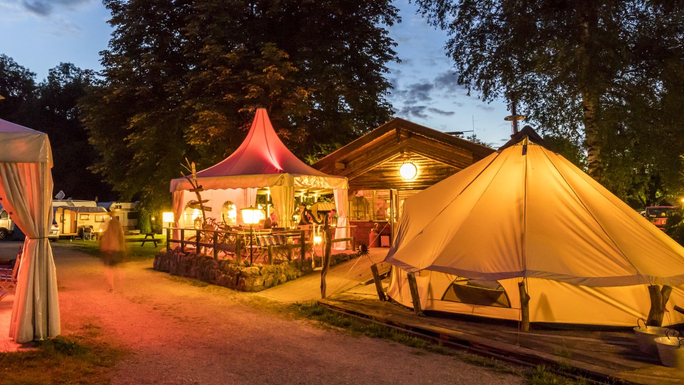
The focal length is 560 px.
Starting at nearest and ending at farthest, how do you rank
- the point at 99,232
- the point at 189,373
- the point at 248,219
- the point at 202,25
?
1. the point at 189,373
2. the point at 248,219
3. the point at 202,25
4. the point at 99,232

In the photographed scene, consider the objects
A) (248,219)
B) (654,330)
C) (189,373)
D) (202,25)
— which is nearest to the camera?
(189,373)

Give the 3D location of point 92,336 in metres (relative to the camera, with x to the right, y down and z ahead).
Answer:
(-3.41, 1.96, 7.15)

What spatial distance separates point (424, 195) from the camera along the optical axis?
31.3 ft

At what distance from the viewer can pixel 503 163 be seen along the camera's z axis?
28.7 feet

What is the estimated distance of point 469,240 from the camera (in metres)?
7.87

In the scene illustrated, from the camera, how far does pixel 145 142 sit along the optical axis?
2187 centimetres

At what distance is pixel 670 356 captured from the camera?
5.94 m

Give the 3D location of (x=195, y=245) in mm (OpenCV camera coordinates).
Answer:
(-3753, 1357, 13834)

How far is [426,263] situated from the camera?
7.81m

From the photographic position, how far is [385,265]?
1027cm

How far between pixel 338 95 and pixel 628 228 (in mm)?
15706

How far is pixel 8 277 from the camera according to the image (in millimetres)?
8971

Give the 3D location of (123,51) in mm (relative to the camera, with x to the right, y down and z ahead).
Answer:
(-9883, -6325, 24565)

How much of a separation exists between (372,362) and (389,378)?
62cm

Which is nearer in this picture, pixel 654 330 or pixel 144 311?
pixel 654 330

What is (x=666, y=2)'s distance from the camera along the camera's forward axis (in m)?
16.0

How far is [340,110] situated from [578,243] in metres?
17.1

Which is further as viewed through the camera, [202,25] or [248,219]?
[202,25]

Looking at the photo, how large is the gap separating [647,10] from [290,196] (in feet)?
35.0

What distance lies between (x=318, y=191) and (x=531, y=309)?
10635 millimetres

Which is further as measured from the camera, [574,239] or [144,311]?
[144,311]

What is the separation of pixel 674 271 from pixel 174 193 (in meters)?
13.4
